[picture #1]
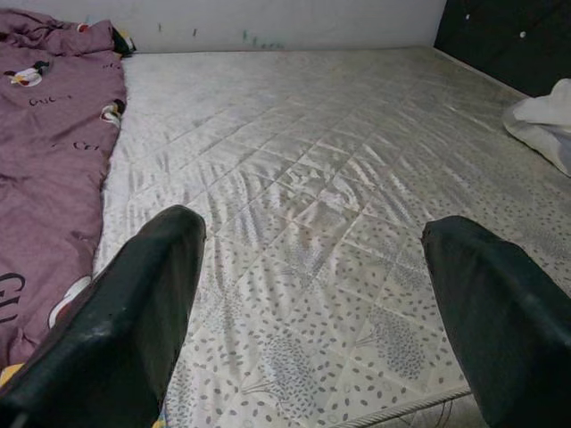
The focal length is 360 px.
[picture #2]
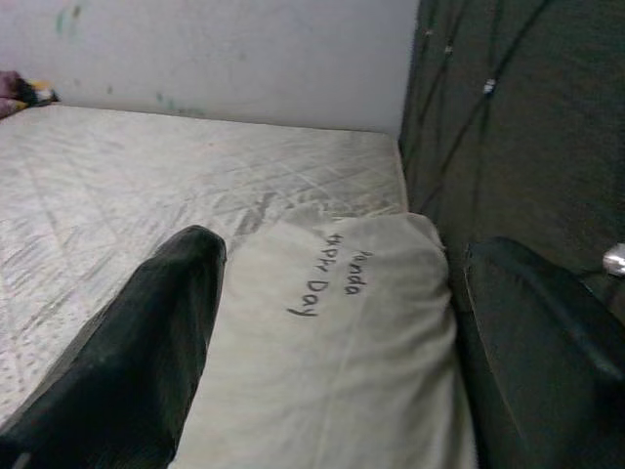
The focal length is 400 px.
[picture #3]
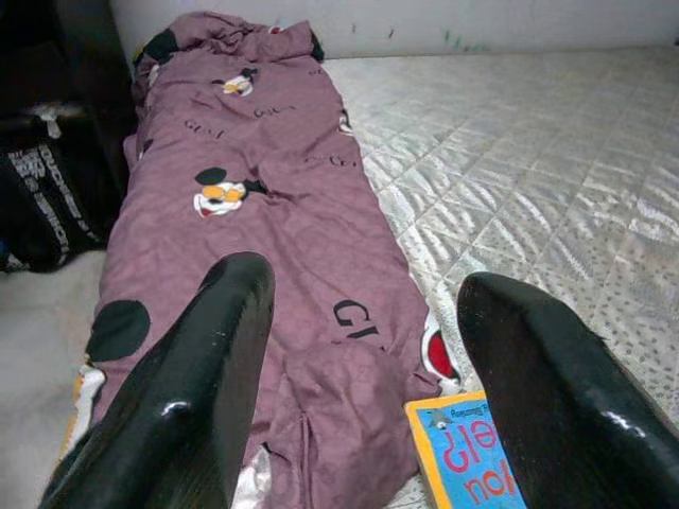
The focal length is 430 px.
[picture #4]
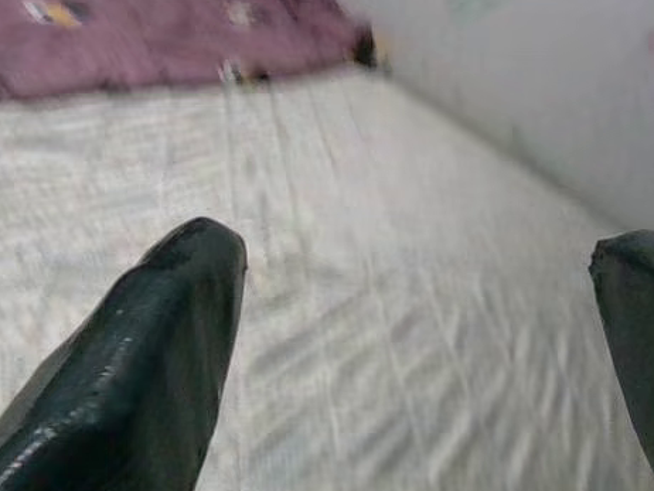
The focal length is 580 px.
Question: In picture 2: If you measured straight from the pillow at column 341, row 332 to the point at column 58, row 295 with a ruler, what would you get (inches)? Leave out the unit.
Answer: 20.0

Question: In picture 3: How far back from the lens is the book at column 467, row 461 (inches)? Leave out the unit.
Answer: 15.5

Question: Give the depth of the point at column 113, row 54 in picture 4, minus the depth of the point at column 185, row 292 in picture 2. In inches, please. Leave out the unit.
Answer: 36.4

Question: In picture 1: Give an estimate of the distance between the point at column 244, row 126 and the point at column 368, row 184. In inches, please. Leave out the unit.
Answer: 14.3

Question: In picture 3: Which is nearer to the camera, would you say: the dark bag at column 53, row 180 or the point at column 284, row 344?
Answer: point at column 284, row 344

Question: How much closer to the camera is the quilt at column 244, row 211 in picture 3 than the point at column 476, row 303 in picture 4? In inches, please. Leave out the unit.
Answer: 6.3

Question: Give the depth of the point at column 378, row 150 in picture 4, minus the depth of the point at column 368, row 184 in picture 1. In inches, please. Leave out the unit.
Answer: 14.9

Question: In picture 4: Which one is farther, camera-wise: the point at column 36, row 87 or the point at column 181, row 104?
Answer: point at column 181, row 104

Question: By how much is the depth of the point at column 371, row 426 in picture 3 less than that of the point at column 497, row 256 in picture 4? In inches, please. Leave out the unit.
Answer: 24.8

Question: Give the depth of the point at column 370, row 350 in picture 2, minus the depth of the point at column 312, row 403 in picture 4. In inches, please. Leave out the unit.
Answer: -9.4

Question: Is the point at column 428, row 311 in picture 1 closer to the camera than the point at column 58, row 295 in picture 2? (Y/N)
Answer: Y.

